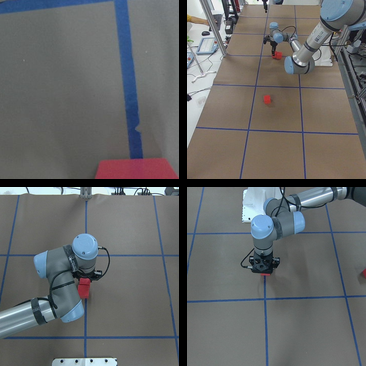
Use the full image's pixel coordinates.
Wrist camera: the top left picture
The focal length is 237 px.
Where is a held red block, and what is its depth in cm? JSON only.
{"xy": [137, 177], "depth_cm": 14.7}
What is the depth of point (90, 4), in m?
0.182
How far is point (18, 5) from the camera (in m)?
0.183
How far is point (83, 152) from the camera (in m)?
0.183
